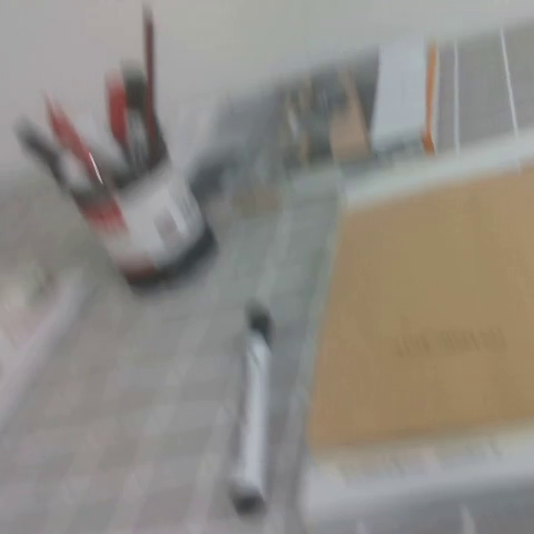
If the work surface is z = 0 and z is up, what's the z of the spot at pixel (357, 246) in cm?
Relative to the work surface, the height of the spot at pixel (357, 246) is 3.2 centimetres.

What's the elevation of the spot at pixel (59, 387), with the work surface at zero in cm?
Measured up from the work surface, the spot at pixel (59, 387) is at 0.0 centimetres.

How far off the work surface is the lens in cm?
The camera is 26.9 centimetres above the work surface.

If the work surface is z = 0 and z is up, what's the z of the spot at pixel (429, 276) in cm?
Measured up from the work surface, the spot at pixel (429, 276) is at 3.1 centimetres.

